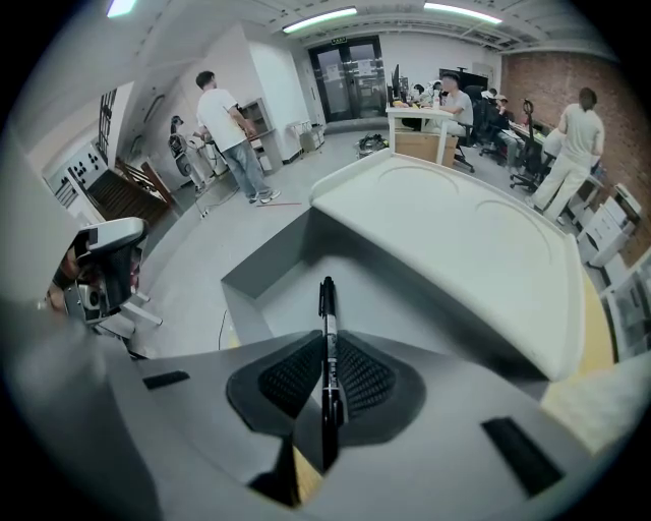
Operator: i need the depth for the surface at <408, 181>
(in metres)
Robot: 0.134 metres
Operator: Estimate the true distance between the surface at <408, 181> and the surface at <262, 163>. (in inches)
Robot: 119.1 inches
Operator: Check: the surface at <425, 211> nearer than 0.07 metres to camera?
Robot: no
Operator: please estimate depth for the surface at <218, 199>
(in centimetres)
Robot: 236.1 centimetres
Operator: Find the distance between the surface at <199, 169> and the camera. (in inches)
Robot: 99.1 inches
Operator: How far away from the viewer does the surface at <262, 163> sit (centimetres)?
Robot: 237.3 centimetres
